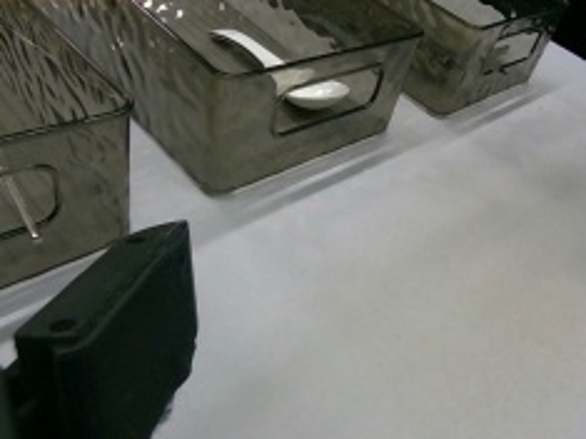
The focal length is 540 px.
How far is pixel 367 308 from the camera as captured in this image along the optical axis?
0.875 feet

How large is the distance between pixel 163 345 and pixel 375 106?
284mm

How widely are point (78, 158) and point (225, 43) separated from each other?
23.8 centimetres

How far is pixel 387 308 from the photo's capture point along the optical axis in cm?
26.9

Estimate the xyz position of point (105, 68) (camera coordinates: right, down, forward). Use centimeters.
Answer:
(-11.2, -9.2, 34.2)

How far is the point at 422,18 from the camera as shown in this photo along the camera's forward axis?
0.384 meters

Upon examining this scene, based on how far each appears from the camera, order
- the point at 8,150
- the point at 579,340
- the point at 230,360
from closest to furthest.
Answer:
1. the point at 8,150
2. the point at 230,360
3. the point at 579,340

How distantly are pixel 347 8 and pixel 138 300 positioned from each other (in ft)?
1.107

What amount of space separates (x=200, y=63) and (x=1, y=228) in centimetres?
11.7

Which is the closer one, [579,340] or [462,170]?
[579,340]

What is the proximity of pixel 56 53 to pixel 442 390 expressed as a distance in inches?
9.31

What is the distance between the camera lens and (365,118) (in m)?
0.350

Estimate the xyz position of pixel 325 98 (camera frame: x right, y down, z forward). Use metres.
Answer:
(0.020, -0.070, 0.311)

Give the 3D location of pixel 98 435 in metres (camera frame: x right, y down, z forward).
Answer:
(-0.024, 0.027, 0.071)

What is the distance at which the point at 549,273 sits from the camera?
1.008 feet

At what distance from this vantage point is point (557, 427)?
0.770 ft

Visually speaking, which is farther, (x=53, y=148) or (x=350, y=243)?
(x=350, y=243)

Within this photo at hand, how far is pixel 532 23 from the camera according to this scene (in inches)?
16.01

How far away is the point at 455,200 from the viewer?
340 millimetres

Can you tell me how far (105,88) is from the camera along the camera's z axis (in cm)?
23.6

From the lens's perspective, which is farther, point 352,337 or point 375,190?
point 375,190

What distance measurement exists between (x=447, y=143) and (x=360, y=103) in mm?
89

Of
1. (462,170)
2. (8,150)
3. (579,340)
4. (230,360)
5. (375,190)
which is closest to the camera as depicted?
(8,150)
